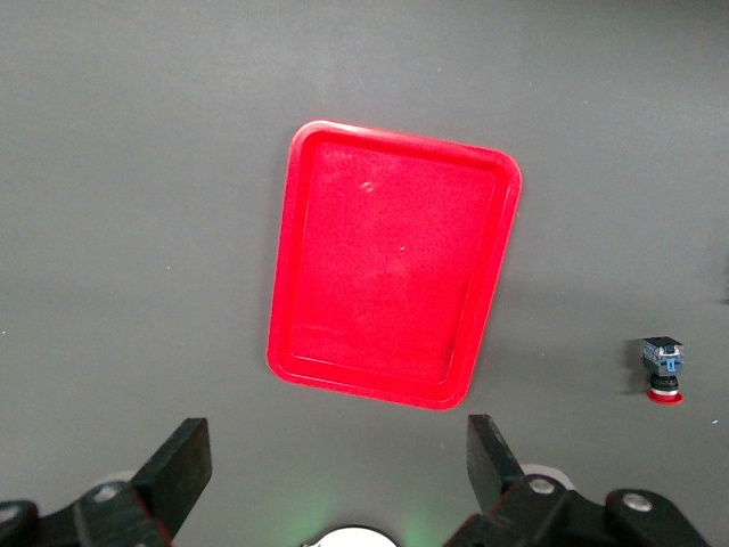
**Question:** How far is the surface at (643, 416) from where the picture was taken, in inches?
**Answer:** 23.1

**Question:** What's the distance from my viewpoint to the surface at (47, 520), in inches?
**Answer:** 4.2

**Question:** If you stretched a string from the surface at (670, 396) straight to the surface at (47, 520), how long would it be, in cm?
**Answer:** 63.7

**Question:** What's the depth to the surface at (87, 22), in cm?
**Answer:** 51.1

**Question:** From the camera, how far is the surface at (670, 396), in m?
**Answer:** 0.544

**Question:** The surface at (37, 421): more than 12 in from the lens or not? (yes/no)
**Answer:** Yes

